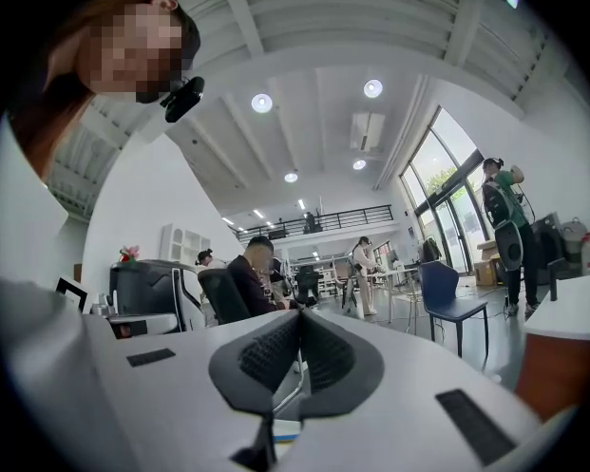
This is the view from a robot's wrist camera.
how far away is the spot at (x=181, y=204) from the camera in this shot ~2.48 meters
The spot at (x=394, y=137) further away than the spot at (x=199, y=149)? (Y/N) N
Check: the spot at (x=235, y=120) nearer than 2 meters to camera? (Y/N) N
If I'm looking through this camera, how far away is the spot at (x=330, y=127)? ~4.44 meters
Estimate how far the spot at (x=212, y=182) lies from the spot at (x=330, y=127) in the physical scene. ~5.83 meters
